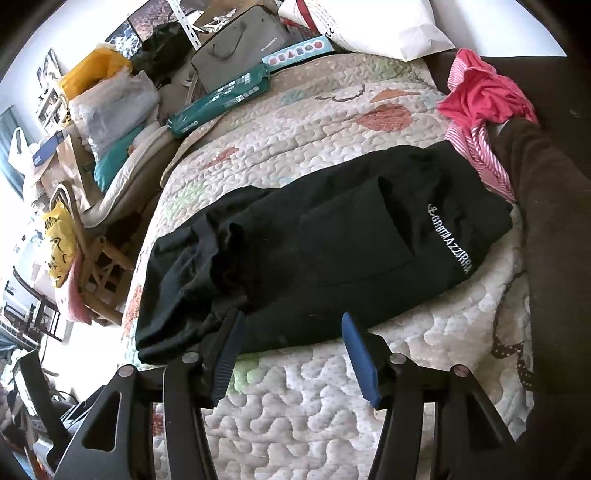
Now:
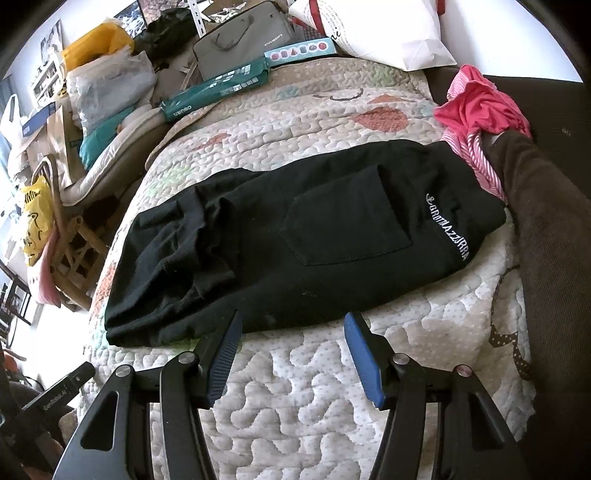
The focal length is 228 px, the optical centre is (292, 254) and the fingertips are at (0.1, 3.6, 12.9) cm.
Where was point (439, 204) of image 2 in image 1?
[443, 215]
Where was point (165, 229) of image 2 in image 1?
[183, 255]
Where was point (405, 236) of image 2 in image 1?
[409, 251]
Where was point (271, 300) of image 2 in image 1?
[284, 322]
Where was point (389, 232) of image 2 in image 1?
[393, 248]
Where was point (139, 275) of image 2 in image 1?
[164, 299]
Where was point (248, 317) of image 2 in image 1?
[263, 338]
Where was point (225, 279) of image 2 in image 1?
[240, 303]
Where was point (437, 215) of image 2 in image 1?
[440, 226]
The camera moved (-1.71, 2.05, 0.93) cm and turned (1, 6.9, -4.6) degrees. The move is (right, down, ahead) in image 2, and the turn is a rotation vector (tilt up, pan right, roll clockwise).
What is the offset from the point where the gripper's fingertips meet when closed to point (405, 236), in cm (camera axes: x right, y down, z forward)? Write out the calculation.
Same point in image 1: (409, 251)
Lens distortion: small
Corrected for the turn = (409, 251) rotated by (-1, -6.9, 4.6) degrees = (376, 263)
Shift in x = 376 - 405 = -29 px
Pixels from centre = 376 - 292 = 84 px
Depth = (focal length × move right - pixels from centre × move ahead) / shift = (228 × (-1.71) - 84 × 0.93) / (-29) = (-389.88 - 78.12) / (-29) = -468 / (-29) = 16.1 cm
Right of the camera ≈ 8.8 cm
Down from the camera ≈ -1.5 cm
From the fingertips = (right, down, depth) - fingertips = (8.8, -1.5, 16.1) - (0.1, 3.6, 12.9) = (8.7, -5.1, 3.2) cm
Is that point where the fingertips would close? no
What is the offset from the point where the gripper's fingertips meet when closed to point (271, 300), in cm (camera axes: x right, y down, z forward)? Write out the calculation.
Same point in image 1: (284, 322)
Lens distortion: small
Corrected for the turn = (284, 322) rotated by (-1, -6.9, 4.6) degrees = (250, 325)
Shift in y = 325 - 300 = 25 px
Pixels from centre = 325 - 254 = 71 px
Depth = (focal length × move down - pixels from centre × move ahead) / shift = (228 × 2.05 - 71 × 0.93) / 25 = (467.4 - 66.03) / 25 = 401.37 / 25 = 16.1 cm
Right of the camera = (x - centre x) × depth / focal length = (271 - 292) × 16.1 / 228 = -1.5 cm
Down from the camera = (y - centre y) × depth / focal length = (300 - 254) × 16.1 / 228 = 3.2 cm
From the fingertips = (right, down, depth) - fingertips = (-1.5, 3.2, 16.1) - (0.1, 3.6, 12.9) = (-1.6, -0.4, 3.2) cm
Is that point where the fingertips would close? no
